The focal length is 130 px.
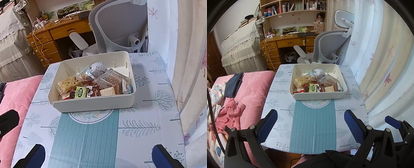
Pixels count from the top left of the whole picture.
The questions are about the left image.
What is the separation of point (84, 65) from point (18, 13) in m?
1.41

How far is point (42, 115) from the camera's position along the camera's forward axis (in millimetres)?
501

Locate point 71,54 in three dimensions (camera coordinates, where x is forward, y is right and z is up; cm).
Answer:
(171.2, -44.0, 41.6)

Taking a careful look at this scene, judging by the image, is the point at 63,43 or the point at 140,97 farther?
the point at 63,43

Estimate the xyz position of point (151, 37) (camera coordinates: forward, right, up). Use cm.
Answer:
(61.5, 24.8, 25.8)

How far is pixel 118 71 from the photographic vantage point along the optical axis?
1.934 feet

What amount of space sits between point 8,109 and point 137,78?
934mm

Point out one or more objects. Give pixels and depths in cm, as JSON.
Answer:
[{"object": "green packet", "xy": [81, 92], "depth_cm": 44.5}, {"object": "tree-print cloth", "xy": [141, 131], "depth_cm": 38.1}, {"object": "cream bin", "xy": [93, 102], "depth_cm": 42.1}]

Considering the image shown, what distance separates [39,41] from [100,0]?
0.91 m

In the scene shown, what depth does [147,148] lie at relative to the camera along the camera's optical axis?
0.34 m

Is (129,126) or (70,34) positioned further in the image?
(70,34)

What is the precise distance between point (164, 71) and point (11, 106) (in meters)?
1.04

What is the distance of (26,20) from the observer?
1.31 metres

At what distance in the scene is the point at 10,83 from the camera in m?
1.01

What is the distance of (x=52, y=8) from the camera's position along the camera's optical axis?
1.51 m

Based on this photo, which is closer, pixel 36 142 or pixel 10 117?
pixel 10 117

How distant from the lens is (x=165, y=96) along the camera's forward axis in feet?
1.49

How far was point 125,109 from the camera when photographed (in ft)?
1.47
